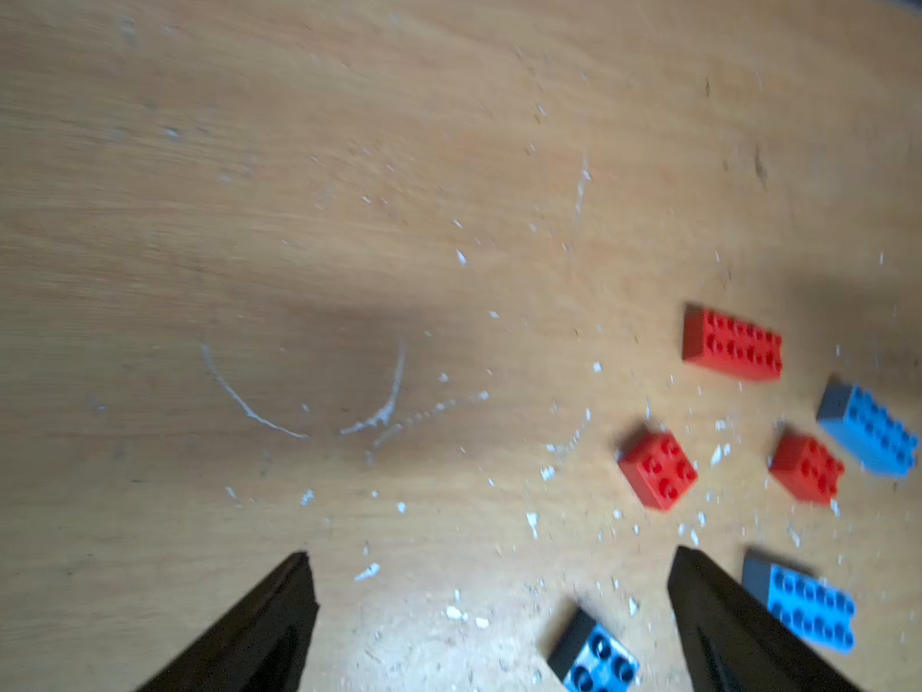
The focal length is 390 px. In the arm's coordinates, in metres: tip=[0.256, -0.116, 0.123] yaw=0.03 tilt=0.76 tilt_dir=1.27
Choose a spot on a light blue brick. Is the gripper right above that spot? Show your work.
Light blue brick: pixel (853, 418)
Where the gripper would land: (420, 505)
Gap right in the picture ≈ 0.290 m
Gap up in the picture ≈ 0.044 m
Picture right, in the arm's axes = (cos(yaw), sin(yaw)) = (cos(0.03), sin(0.03)) = (1.000, 0.030)
Picture up, in the arm's axes = (-sin(yaw), cos(yaw)) = (-0.030, 1.000)
Move = gap right × picture right + gap up × picture up = 0.290 × (1.000, 0.030) + 0.044 × (-0.030, 1.000) = (0.289, 0.053) m
New position = tip + move = (0.256, -0.116) + (0.289, 0.053) = (0.545, -0.063) m
Distance to move = √(0.289² + 0.053²) = 0.294 m
Lined up (within 0.02 m)? 0.294 ≥ 0.02, so no
